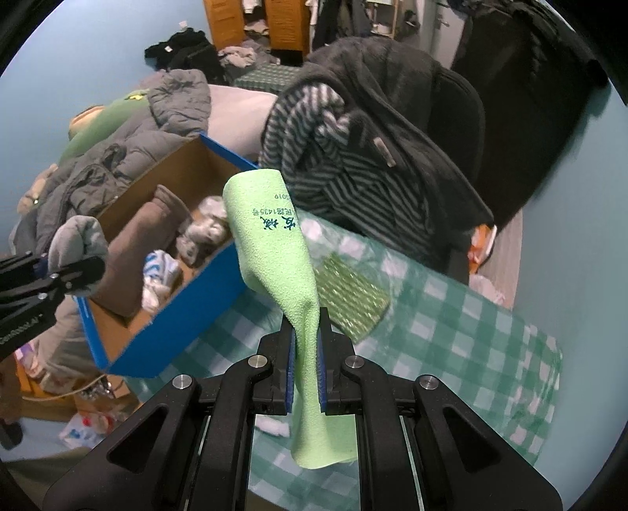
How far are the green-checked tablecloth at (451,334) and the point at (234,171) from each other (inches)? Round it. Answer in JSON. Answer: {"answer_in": 15}
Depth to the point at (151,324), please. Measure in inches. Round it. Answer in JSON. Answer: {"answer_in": 8}
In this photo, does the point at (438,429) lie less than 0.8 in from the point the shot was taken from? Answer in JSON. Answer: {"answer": false}
